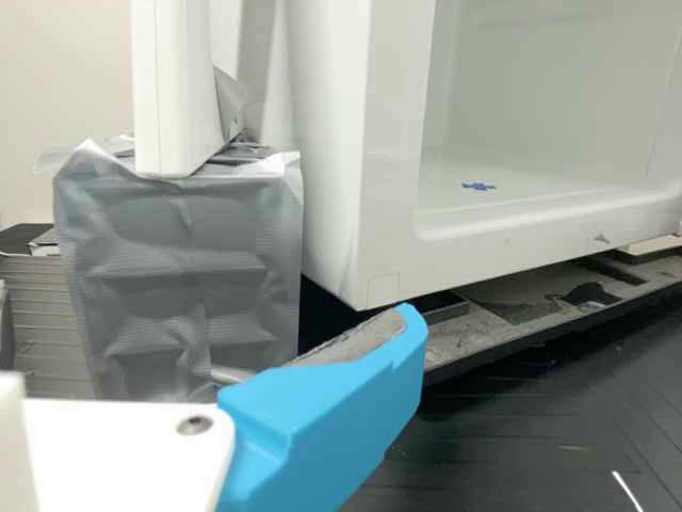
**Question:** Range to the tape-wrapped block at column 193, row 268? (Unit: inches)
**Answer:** 7.7 in

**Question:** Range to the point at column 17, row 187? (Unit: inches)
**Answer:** 28.0 in

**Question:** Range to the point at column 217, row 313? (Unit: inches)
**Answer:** 8.1 in

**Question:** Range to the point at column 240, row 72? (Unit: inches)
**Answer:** 11.3 in

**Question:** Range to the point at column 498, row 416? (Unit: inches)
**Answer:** 9.0 in

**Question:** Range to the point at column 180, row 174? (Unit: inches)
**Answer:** 7.0 in

